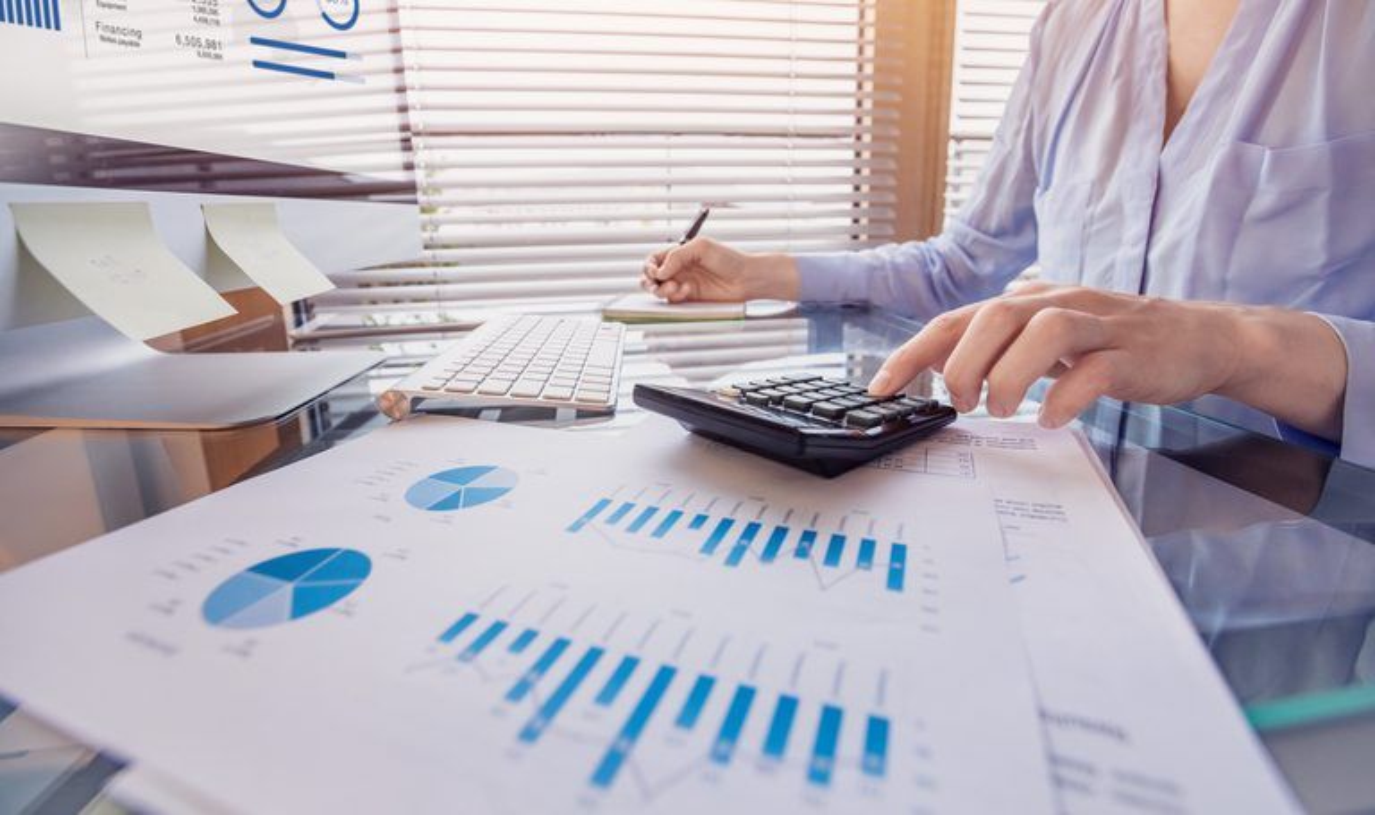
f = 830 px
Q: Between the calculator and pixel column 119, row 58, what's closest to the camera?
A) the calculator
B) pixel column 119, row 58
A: A
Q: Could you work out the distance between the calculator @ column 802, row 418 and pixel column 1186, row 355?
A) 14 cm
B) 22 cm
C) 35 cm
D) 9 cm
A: B
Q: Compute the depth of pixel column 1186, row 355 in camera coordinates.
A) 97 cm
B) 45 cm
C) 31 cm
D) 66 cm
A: B
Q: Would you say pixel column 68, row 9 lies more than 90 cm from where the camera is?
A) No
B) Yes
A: A
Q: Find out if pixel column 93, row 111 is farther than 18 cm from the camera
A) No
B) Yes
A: B
